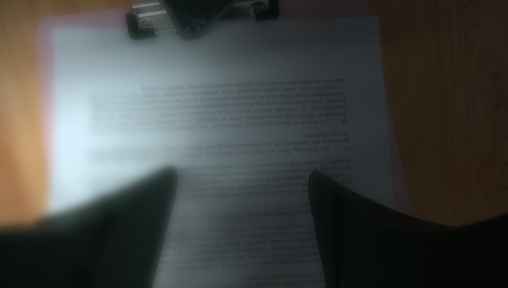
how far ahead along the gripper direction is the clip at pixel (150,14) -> Along where the gripper points, the separation between its tips and the clip at pixel (150,14) is 0.088 m.
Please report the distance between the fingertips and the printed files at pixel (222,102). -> The distance separating the printed files at pixel (222,102) from the fingertips is 0.051 m.
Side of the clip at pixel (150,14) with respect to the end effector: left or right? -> In the photo, the clip at pixel (150,14) is found to the left of the gripper.
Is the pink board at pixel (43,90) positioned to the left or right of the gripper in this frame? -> With the gripper as reference, the pink board at pixel (43,90) sits to the left.
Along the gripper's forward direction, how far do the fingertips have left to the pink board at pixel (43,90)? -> Measured along the approach axis, the fingertips are short of the pink board at pixel (43,90) by 0.054 m.
